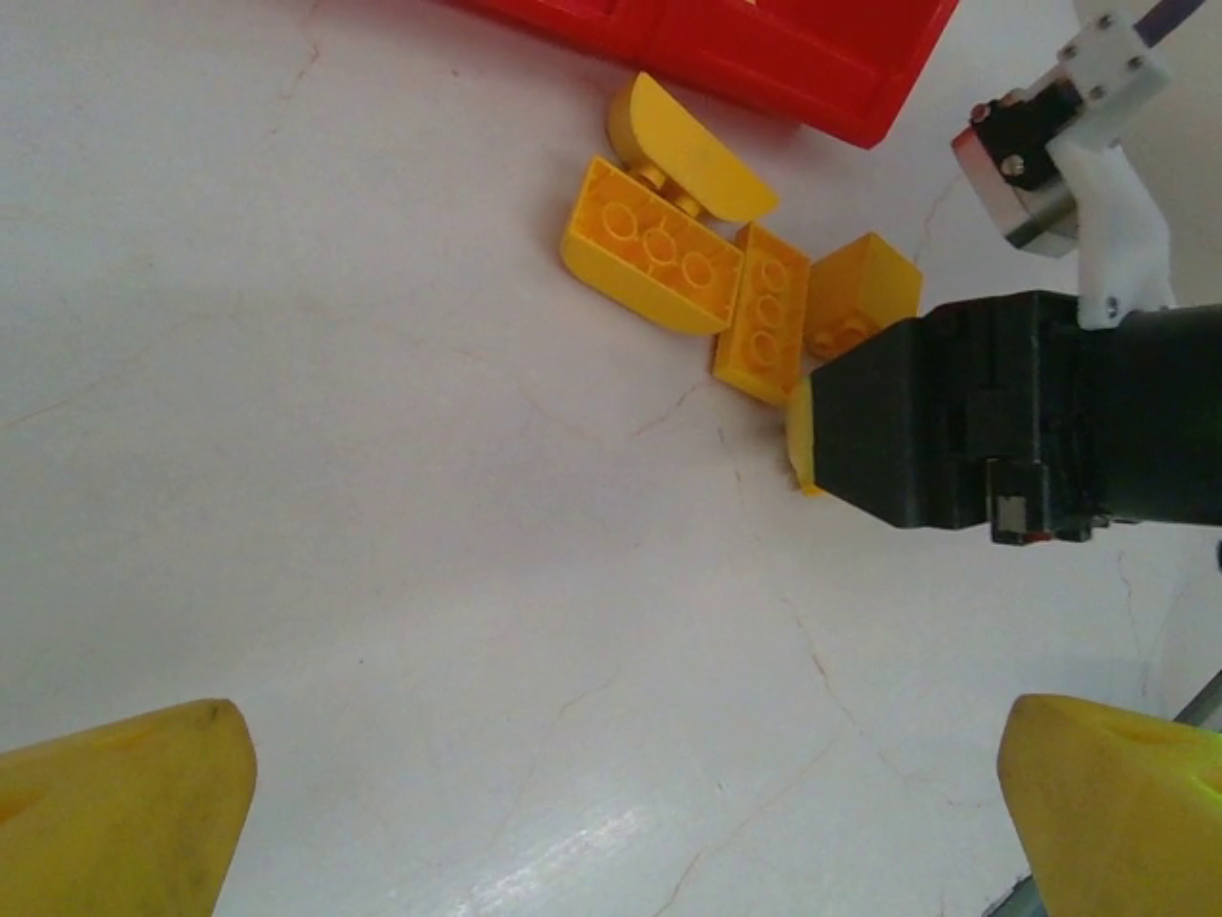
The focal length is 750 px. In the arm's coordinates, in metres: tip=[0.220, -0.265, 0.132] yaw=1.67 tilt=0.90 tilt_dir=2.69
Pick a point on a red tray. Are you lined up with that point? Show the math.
Red tray: pixel (833, 65)
Where the gripper would land if lowered vertically: (366, 707)
Gap right in the picture ≈ 0.142 m
Gap up in the picture ≈ 0.229 m
Picture right, in the arm's axes = (cos(yaw), sin(yaw)) = (cos(1.67), sin(1.67)) = (-0.099, 0.995)
Picture up, in the arm's axes = (-sin(yaw), cos(yaw)) = (-0.995, -0.099)
Move = gap right * picture right + gap up * picture up = 0.142 * (-0.099, 0.995) + 0.229 * (-0.995, -0.099) = (-0.242, 0.119) m
New position = tip + move = (0.220, -0.265) + (-0.242, 0.119) = (-0.022, -0.146) m
Length of the move = sqrt((-0.242)^2 + 0.119^2) = 0.270 m
Lined up (within 0.02 m)? 0.270 >= 0.02, so no
